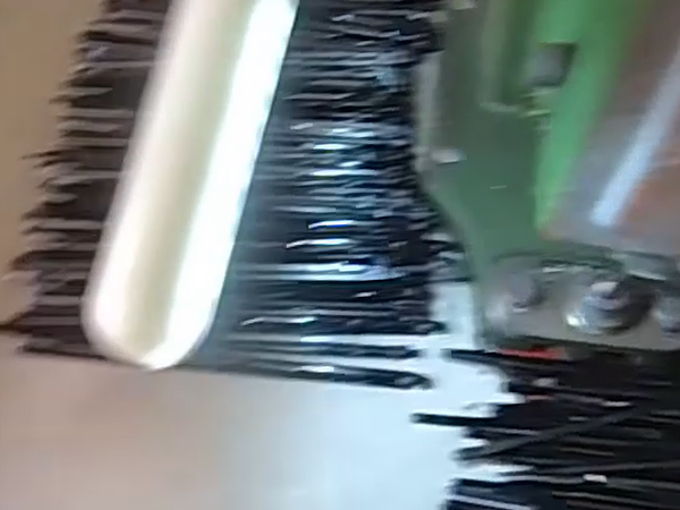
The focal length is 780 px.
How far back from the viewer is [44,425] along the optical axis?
36.1 centimetres

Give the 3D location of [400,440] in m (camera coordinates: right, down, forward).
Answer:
(0.023, 0.074, 0.347)

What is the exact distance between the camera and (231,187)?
6.23 inches

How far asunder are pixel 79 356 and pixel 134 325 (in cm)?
23.6

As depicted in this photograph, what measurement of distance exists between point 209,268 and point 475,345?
0.756ft

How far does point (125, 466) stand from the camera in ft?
1.177

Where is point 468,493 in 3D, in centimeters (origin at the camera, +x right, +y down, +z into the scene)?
(5.0, 9.3, 34.0)

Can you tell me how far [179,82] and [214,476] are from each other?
23.7cm

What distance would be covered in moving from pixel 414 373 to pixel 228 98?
0.227 metres

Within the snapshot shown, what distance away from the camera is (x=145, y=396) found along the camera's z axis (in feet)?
1.212

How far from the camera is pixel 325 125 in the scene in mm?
399

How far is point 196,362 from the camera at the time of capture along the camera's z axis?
0.370m

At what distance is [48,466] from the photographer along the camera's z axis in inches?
14.02

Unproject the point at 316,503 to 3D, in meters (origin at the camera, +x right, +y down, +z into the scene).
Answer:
(-0.012, 0.099, 0.343)

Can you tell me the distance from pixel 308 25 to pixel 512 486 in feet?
0.853

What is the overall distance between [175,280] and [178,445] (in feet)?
0.739

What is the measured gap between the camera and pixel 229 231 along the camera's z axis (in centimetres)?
15.8

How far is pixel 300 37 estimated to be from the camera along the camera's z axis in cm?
43.3
